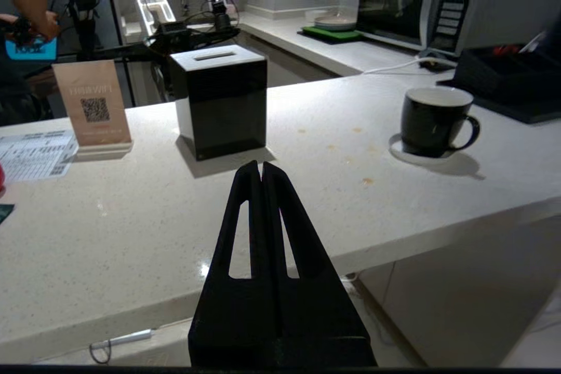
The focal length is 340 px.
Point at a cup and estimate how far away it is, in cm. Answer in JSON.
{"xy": [437, 105], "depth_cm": 49.8}
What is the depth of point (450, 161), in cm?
55.1
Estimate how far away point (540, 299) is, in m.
0.662
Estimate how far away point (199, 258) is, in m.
0.403
